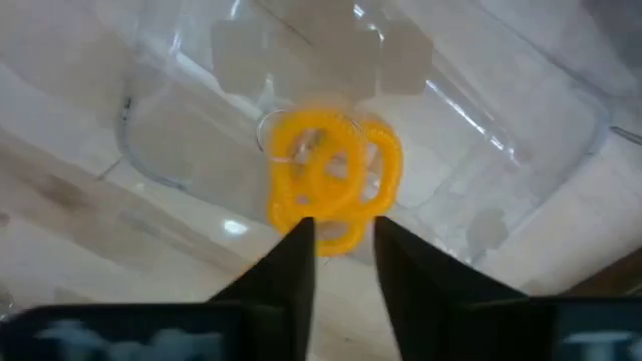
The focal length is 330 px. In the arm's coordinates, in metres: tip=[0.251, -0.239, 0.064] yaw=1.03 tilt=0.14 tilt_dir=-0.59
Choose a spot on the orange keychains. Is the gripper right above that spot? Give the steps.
Orange keychains: at (331, 178)
Where the gripper would land: (341, 157)
Error right in the image ≈ -0.005 m
Error up in the image ≈ -0.013 m
Image right, in the arm's axes = (cos(yaw), sin(yaw)) = (cos(1.03), sin(1.03)) = (0.515, 0.857)
Image up, in the arm's axes = (-sin(yaw), cos(yaw)) = (-0.857, 0.515)
Move = error right × image right + error up × image up = -0.005 × (0.515, 0.857) + (-0.013) × (-0.857, 0.515) = (0.009, -0.011) m
Goal = tip + move = (0.251, -0.239) + (0.009, -0.011) = (0.260, -0.250) m
Length of the move = √(0.009² + (-0.011)²) = 0.014 m
Lined up (within 0.02 m)? 0.014 < 0.02, so yes
